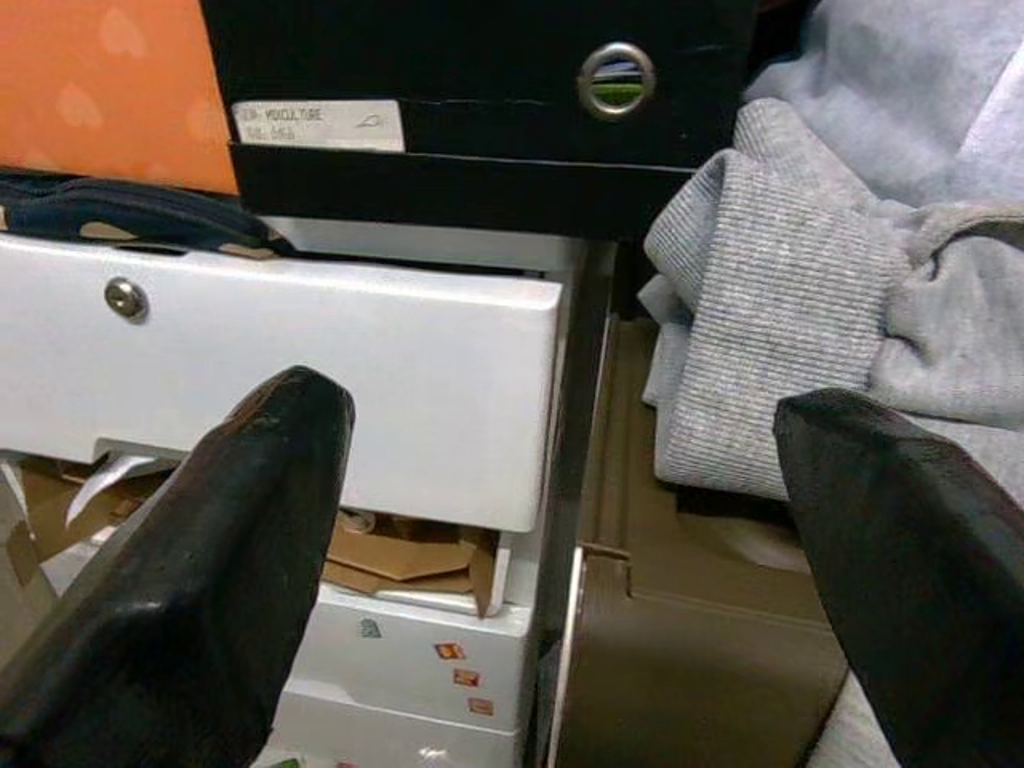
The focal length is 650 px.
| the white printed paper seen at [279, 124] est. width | 0.7in |
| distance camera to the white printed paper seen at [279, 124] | 10.2in |
